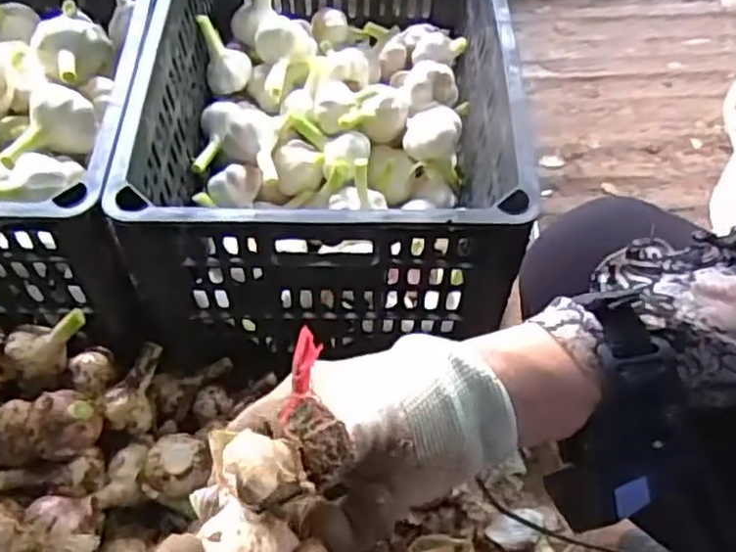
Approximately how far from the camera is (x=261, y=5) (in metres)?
0.717

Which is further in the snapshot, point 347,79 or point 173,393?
point 347,79

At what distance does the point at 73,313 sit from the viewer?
0.547 meters

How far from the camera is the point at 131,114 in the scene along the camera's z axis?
19.89 inches

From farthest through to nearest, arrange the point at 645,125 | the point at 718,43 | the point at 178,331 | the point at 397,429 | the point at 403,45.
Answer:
the point at 718,43 > the point at 645,125 > the point at 403,45 > the point at 178,331 > the point at 397,429

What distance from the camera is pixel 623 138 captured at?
86.5 centimetres

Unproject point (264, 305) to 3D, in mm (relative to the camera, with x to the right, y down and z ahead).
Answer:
(-84, 24, 549)

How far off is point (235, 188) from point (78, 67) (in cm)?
19.5

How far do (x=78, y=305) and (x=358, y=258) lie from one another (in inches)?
9.28

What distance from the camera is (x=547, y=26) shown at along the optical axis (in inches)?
39.45

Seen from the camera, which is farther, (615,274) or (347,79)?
(347,79)

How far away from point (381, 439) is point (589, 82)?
0.790m

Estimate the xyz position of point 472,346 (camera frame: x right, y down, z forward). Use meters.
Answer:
(0.045, 0.031, 0.301)

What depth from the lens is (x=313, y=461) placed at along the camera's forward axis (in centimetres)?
26.0

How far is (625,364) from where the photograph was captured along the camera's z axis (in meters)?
0.304

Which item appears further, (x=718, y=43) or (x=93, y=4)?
(x=718, y=43)

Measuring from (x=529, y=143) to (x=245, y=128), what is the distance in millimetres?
384

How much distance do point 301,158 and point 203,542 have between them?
18.29 inches

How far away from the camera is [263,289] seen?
53.1 cm

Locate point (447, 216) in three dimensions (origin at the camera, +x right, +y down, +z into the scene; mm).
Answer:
(52, -39, 457)

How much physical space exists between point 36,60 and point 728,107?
0.690 meters

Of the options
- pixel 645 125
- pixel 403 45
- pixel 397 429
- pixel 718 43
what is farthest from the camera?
pixel 718 43

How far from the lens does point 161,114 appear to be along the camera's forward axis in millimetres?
563
